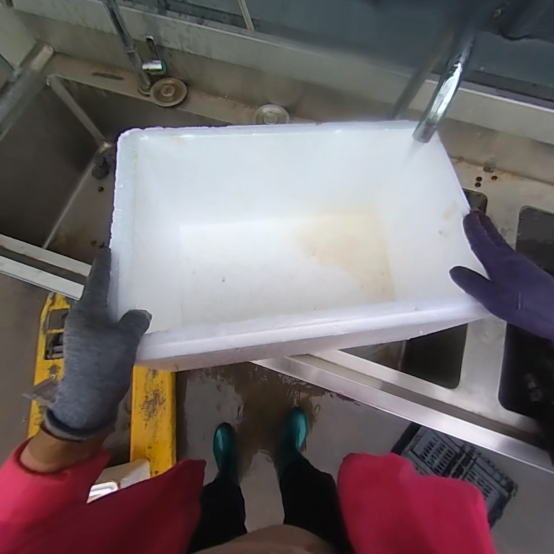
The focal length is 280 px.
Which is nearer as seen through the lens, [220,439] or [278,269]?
[278,269]

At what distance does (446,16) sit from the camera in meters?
0.461

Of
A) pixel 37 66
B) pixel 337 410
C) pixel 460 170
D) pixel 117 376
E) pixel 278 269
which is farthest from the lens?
pixel 337 410

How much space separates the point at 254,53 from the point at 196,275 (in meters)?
0.481

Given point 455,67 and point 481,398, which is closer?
point 455,67

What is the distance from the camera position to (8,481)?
0.227m

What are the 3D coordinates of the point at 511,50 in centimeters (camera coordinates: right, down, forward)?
(38.8, -37.5, 47.0)

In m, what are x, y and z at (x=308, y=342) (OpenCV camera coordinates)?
(0.057, 0.117, 0.506)

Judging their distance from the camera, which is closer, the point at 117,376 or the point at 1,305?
the point at 117,376

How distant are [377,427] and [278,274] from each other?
3.113 ft

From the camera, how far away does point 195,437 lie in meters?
1.121

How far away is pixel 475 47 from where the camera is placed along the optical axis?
484mm

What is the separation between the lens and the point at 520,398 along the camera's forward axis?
0.510 metres

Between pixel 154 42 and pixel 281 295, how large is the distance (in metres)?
0.606

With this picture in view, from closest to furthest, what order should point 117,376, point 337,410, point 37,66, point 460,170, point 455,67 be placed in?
1. point 117,376
2. point 455,67
3. point 460,170
4. point 37,66
5. point 337,410

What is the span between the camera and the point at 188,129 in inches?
14.72

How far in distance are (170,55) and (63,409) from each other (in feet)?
2.359

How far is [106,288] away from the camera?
0.922 ft

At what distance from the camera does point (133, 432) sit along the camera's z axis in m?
1.033

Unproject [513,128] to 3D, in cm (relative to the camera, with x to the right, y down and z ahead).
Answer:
(44.8, -28.1, 53.8)

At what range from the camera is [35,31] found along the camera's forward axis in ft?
2.290

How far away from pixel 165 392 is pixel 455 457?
3.759ft

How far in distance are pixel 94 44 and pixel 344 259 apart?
785 mm
